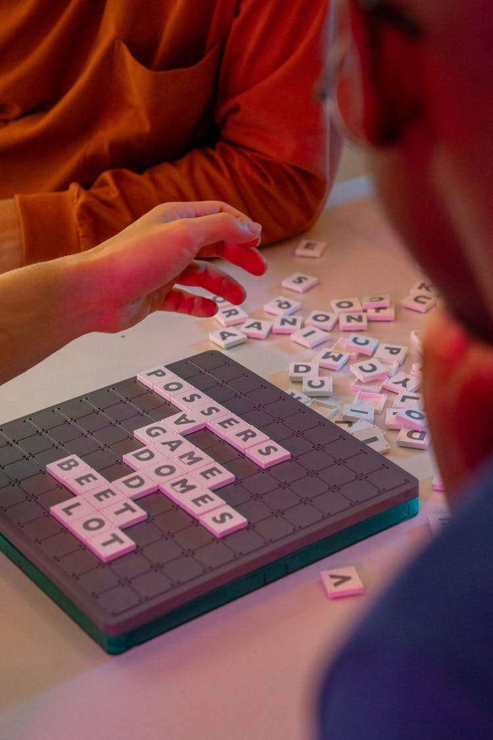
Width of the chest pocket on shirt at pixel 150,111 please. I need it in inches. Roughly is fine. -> About 4 in, judging by the image.
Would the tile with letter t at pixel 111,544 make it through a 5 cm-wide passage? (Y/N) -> Y
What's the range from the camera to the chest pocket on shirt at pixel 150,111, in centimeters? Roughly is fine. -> Around 143 cm.
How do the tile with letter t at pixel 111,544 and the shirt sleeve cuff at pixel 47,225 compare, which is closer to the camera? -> The closer one is the tile with letter t.
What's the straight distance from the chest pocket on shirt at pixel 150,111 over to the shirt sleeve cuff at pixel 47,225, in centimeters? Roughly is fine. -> Just about 16 cm.
